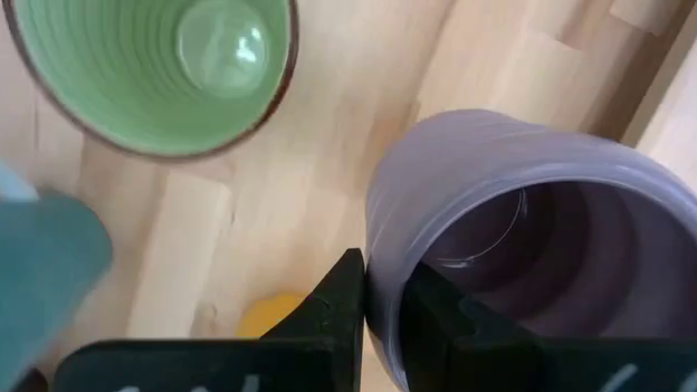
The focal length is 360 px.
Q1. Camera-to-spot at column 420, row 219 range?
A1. Close to 0.085 m.

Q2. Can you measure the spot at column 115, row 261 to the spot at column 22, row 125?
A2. About 0.096 m, straight-line.

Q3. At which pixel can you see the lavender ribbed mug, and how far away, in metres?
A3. column 516, row 230, 0.156 m

